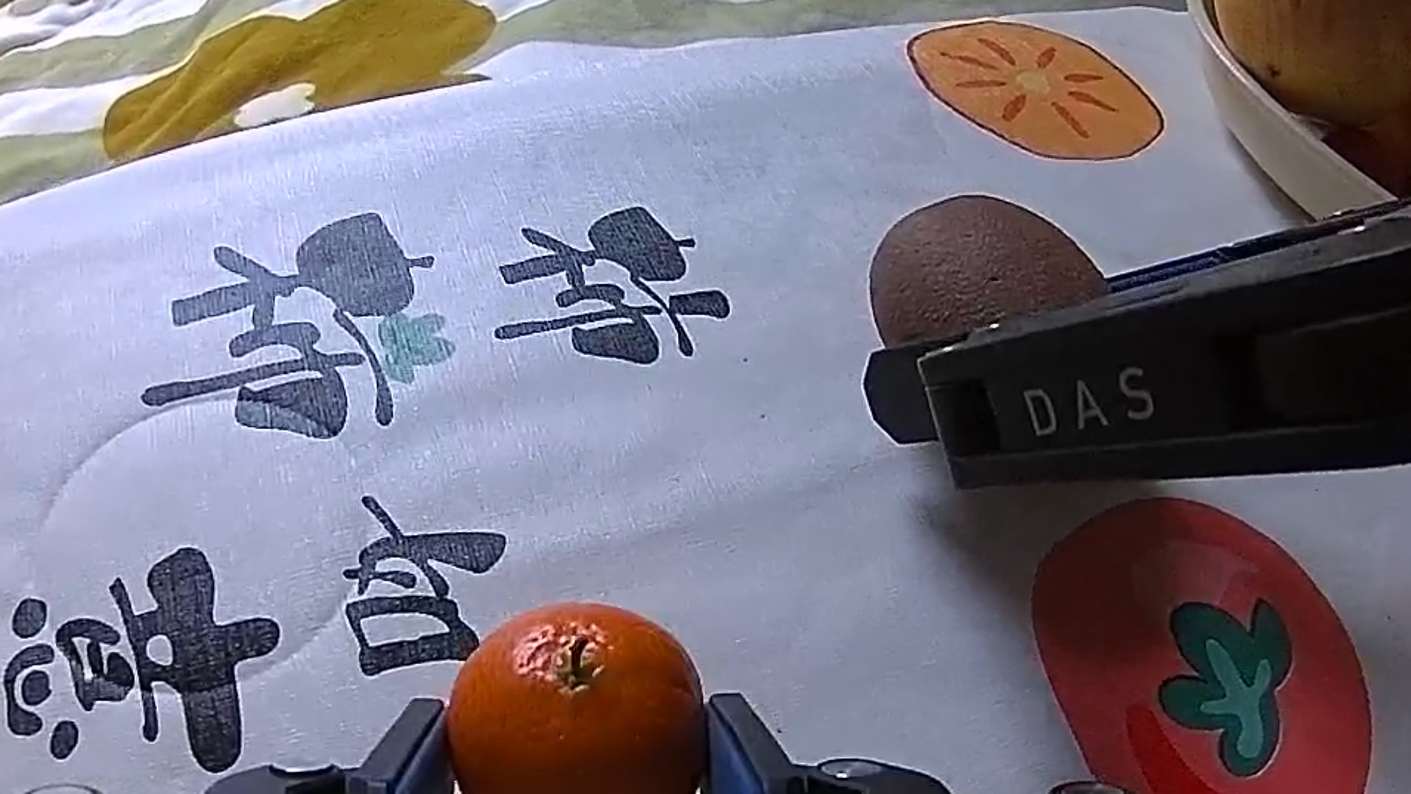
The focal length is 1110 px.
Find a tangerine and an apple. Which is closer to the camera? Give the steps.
Tangerine: at (578, 707), depth ≈ 13.2 cm
Apple: at (1324, 0), depth ≈ 22.3 cm
Comparison: 13.2 < 22.3
Closer: tangerine
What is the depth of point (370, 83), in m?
0.61
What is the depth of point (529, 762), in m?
0.13
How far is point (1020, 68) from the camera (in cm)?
31.4
